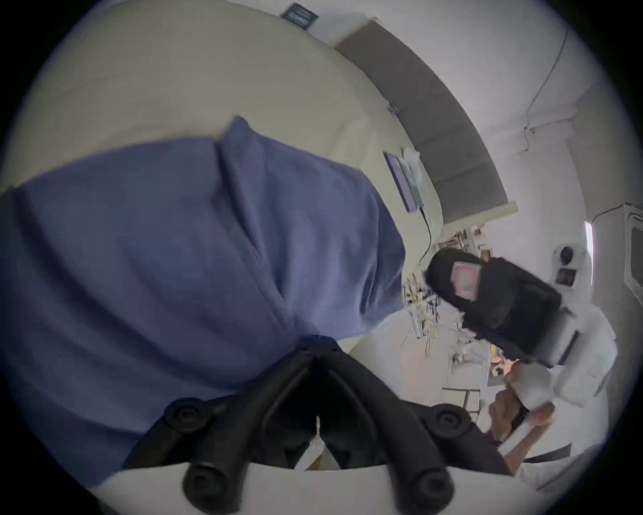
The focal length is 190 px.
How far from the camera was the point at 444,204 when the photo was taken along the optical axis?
1.978 feet

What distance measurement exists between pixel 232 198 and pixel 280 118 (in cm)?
13.1

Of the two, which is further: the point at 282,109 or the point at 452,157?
the point at 452,157

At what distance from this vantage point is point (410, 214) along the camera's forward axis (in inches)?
16.08

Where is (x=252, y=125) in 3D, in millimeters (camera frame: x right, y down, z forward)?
(-63, -122, 139)

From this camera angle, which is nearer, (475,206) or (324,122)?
(324,122)

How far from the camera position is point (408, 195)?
0.425m

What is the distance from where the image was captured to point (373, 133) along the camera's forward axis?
0.369m

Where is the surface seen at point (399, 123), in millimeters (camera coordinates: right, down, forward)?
(292, -511, 565)

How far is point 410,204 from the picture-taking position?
0.420 m

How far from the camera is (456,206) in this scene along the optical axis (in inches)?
22.70

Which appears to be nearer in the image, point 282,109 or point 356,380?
point 356,380

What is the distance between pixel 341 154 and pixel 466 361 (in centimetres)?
298.5

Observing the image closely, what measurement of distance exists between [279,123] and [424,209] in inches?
19.02

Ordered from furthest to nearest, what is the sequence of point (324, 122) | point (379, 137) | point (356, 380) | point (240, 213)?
point (379, 137)
point (324, 122)
point (240, 213)
point (356, 380)

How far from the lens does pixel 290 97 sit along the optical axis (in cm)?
19.0

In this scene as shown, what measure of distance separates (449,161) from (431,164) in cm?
7.5

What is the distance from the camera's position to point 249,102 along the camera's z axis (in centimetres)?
14.1

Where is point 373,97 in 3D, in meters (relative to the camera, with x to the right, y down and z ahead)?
(0.183, -0.567, 0.494)

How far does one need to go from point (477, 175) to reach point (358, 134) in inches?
20.58

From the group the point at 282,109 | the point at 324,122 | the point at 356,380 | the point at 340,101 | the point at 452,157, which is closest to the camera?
the point at 356,380

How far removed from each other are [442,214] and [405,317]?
101.6 centimetres

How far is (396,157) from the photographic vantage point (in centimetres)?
44.9
